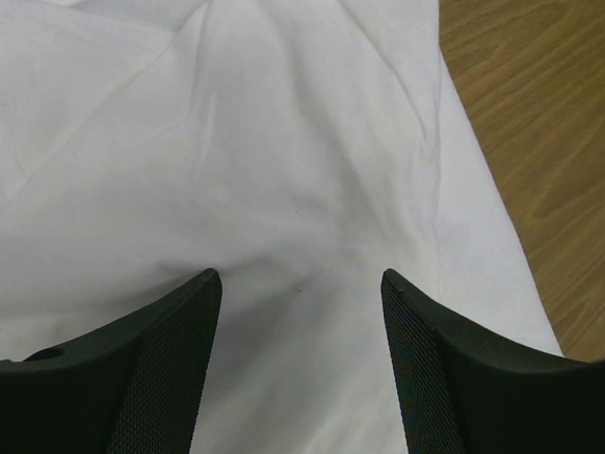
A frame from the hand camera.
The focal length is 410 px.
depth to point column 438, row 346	0.080 metres.
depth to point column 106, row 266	0.140 metres.
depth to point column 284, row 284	0.166 metres.
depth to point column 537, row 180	0.222 metres.
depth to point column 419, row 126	0.187 metres.
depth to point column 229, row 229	0.156 metres.
